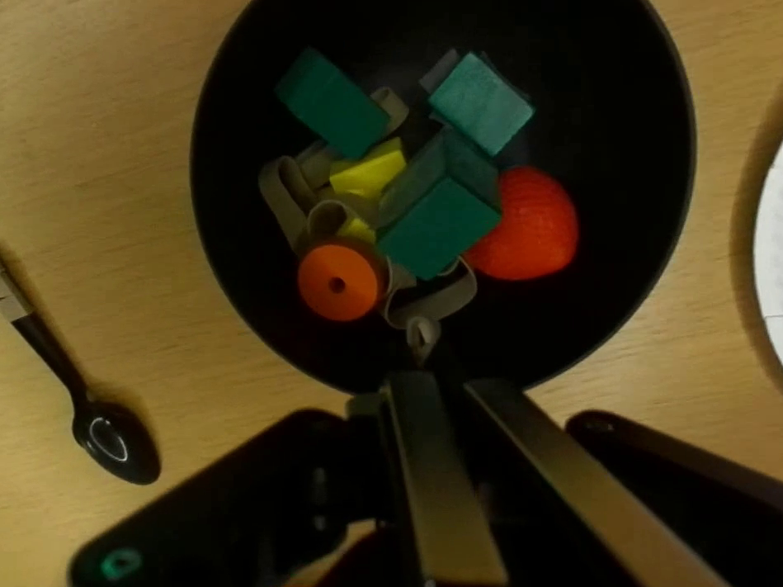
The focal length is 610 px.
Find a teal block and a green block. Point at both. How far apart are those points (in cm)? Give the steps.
Teal block: at (481, 105), depth: about 23.0 cm
Green block: at (316, 91), depth: about 23.0 cm
Gap across the image: about 6.3 cm
Depth gap = 23.0 - 23.0 = 0.0 cm
Distance = sqrt(gap across the image^2 + depth gap^2) = sqrt(6.3^2 + 0.0^2) = 6.3 cm
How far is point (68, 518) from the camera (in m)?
0.352
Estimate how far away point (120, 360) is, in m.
0.322
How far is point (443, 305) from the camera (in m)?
0.271
